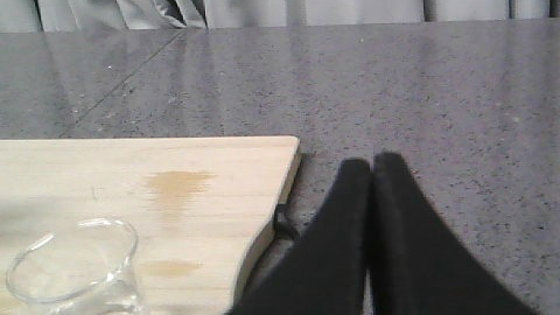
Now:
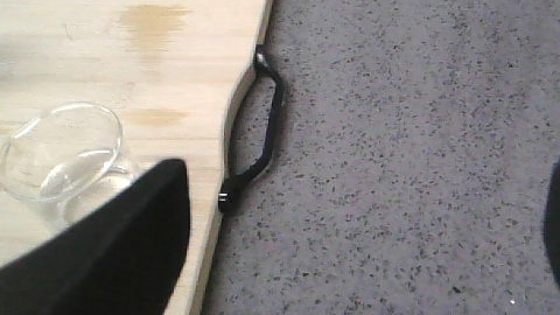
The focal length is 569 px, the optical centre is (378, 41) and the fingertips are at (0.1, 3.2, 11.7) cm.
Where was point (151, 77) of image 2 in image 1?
[169, 232]
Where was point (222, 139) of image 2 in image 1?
[234, 289]
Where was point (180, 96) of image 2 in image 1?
[196, 249]
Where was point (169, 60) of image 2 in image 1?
[189, 217]
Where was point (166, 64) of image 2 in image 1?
[185, 221]
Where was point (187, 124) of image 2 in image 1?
[199, 275]
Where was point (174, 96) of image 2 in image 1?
[190, 249]
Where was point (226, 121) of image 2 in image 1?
[240, 274]
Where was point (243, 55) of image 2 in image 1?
[263, 212]
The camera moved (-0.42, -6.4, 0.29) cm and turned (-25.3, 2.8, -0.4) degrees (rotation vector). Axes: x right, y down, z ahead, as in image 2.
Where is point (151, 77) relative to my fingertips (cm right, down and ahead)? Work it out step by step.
Same point in image 1: (169, 232)
Lens distortion: small
With the camera's turn undone = (169, 232) rotated by (25.3, -2.8, 0.4) degrees = (146, -27)
Parallax in y = -27 - 77 = -104 px
Pixels from centre = -27 - 41 = -68 px
Depth = (focal length * move down - pixels from centre * move ahead) / parallax = (569 * (-6.4) - (-68) * 0.29) / (-104) = (-3641.6 - (-19.72)) / (-104) = -3621.88 / (-104) = 34.8 cm
Right of the camera = (x - centre x) * depth / focal length = (151 - 378) * 34.8 / 569 = -13.9 cm
Down from the camera = (y - centre y) * depth / focal length = (77 - 41) * 34.8 / 569 = 2.2 cm
Offset = (right, down, depth) - fingertips = (-13.9, 2.2, 34.8) - (0.1, 3.2, 11.7) = (-14.0, -1.0, 23.1) cm
Between the fingers? no
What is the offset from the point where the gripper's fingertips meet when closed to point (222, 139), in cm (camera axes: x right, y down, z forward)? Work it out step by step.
Same point in image 1: (234, 289)
Lens distortion: small
With the camera's turn undone = (234, 289) rotated by (25.3, -2.8, 0.4) degrees = (216, 24)
Parallax in y = 24 - 139 = -115 px
Pixels from centre = 24 - 41 = -17 px
Depth = (focal length * move down - pixels from centre * move ahead) / parallax = (569 * (-6.4) - (-17) * 0.29) / (-115) = (-3641.6 - (-4.93)) / (-115) = -3636.67 / (-115) = 31.6 cm
Right of the camera = (x - centre x) * depth / focal length = (222 - 378) * 31.6 / 569 = -8.7 cm
Down from the camera = (y - centre y) * depth / focal length = (139 - 41) * 31.6 / 569 = 5.4 cm
Offset = (right, down, depth) - fingertips = (-8.7, 5.4, 31.6) - (0.1, 3.2, 11.7) = (-8.8, 2.2, 19.9) cm
Between the fingers? no
